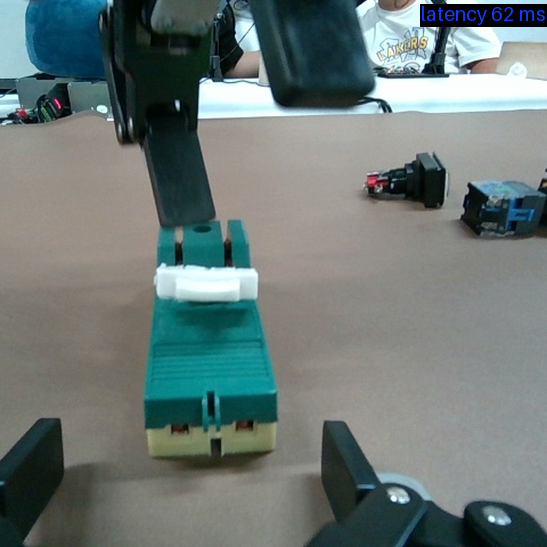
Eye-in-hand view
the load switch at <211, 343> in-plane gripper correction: Right: 0.01 metres; up: 0.04 metres
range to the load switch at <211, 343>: 0.16 metres
